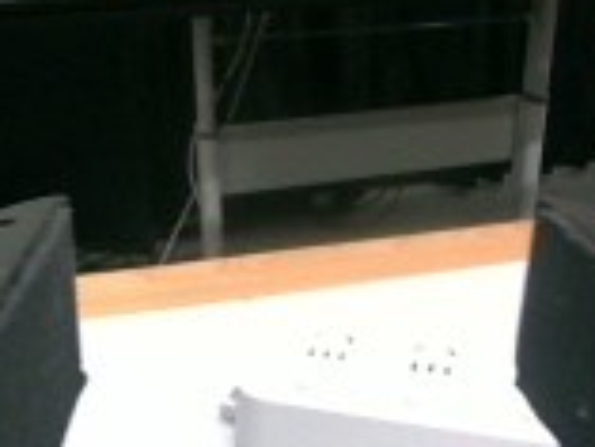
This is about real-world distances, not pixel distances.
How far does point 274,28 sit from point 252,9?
42.80 inches

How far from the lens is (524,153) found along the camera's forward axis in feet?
6.578

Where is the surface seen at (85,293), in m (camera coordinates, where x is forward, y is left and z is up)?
(0.504, 0.132, -0.044)

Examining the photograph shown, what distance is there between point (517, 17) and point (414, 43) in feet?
0.920

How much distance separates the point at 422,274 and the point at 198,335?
0.472ft

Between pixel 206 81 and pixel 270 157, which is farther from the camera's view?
pixel 270 157

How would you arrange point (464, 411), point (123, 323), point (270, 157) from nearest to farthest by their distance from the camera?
point (464, 411), point (123, 323), point (270, 157)

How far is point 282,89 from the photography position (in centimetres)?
227.4

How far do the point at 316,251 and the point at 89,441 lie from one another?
26.1cm

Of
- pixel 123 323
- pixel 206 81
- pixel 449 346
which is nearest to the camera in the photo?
pixel 449 346

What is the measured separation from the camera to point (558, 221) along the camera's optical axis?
0.108m

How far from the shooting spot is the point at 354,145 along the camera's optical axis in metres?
1.950

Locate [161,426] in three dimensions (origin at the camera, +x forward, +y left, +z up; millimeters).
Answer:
(350, 60, -88)

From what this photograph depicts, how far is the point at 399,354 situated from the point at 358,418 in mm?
48

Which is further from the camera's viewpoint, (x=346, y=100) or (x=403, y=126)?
(x=346, y=100)

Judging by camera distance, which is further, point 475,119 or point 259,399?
point 475,119

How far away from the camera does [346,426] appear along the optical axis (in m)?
0.304

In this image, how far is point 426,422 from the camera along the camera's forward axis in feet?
0.978

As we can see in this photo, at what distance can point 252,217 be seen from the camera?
7.087 feet

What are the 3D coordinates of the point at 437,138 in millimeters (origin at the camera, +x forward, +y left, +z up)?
(1996, -328, 198)

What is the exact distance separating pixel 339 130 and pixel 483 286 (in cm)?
147.5

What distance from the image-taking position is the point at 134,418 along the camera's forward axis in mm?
355

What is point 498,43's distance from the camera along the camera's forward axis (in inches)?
91.49
